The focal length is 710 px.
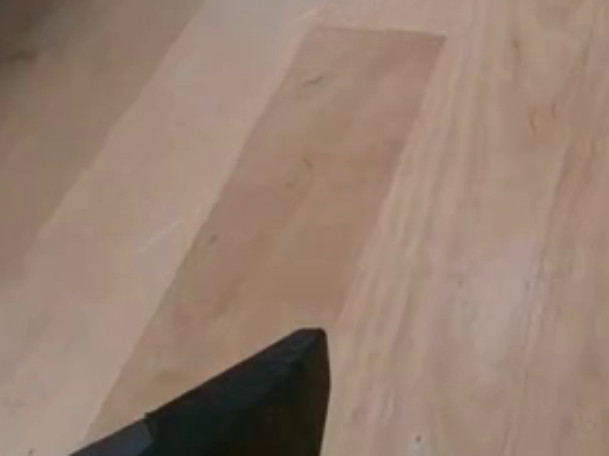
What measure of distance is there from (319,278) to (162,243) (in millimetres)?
47

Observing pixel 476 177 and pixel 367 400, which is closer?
pixel 367 400

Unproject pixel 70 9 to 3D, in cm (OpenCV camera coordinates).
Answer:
(-8.3, -8.1, 28.8)

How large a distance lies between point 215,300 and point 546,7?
0.479ft

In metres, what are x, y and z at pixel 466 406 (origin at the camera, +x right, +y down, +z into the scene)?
(0.036, 0.040, 0.152)

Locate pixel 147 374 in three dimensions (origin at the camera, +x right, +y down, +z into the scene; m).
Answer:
(-0.036, 0.035, 0.178)

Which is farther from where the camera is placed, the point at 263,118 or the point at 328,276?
the point at 263,118

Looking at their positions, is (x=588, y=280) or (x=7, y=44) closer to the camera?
(x=588, y=280)

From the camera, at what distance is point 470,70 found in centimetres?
21.9

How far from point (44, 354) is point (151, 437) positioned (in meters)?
0.124

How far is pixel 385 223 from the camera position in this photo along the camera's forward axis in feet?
0.622

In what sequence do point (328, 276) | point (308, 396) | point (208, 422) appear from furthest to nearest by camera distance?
point (328, 276) > point (308, 396) > point (208, 422)

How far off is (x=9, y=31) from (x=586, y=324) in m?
0.232

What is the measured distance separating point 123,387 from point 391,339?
0.209ft

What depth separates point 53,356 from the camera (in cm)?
18.8

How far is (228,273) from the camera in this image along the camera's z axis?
0.191 metres

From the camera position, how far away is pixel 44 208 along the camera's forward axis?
223 mm

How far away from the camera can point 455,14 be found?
238 mm

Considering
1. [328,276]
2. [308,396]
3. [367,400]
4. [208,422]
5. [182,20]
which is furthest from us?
[182,20]

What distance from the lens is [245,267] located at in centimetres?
19.2

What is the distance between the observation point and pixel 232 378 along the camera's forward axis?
91 mm

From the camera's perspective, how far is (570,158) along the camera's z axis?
0.188 m
